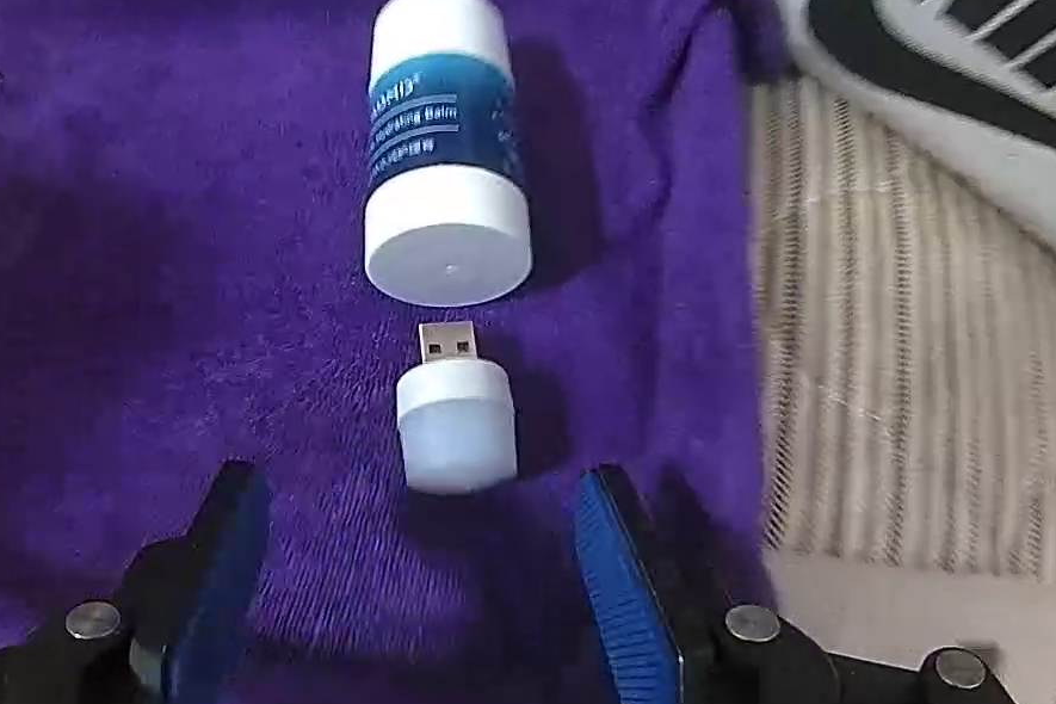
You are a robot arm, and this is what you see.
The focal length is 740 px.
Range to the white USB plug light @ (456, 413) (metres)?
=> 0.139
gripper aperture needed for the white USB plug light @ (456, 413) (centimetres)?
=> 2.3
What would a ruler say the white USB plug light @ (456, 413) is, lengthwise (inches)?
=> 1.4
